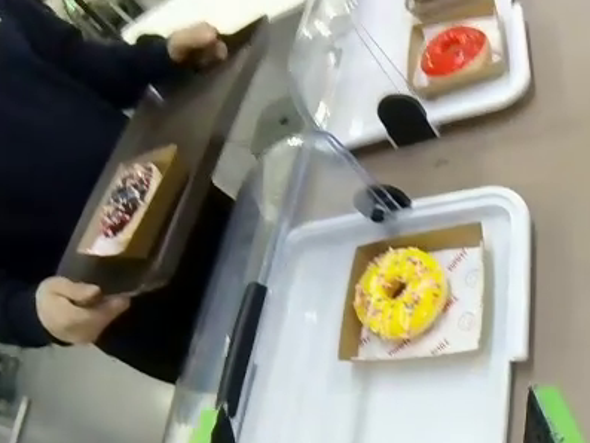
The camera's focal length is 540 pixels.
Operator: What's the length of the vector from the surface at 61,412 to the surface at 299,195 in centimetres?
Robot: ~253.9 cm
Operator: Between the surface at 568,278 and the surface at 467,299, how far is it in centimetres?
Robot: ~9.6 cm
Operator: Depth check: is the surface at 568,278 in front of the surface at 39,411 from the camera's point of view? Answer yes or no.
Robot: yes
